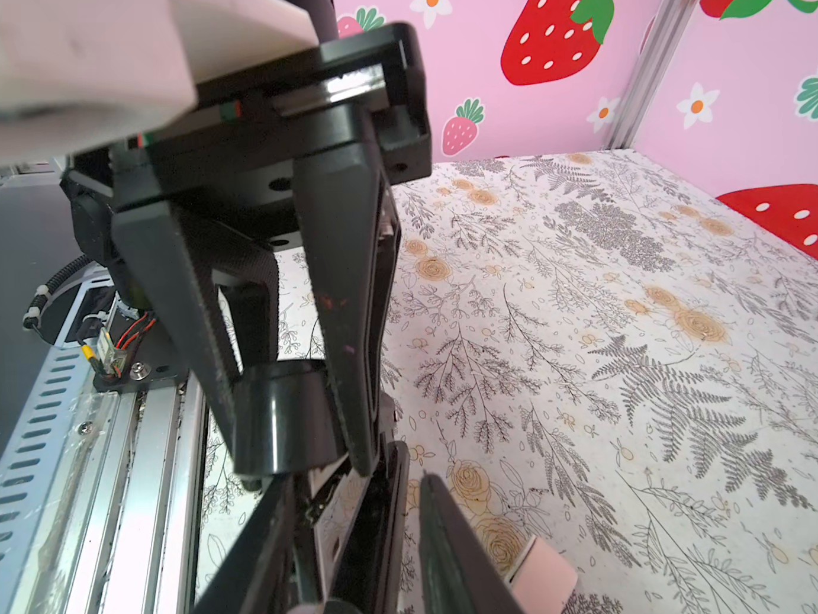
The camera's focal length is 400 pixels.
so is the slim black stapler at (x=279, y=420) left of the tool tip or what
Yes.
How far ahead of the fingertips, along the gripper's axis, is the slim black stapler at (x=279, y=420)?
~9 mm.
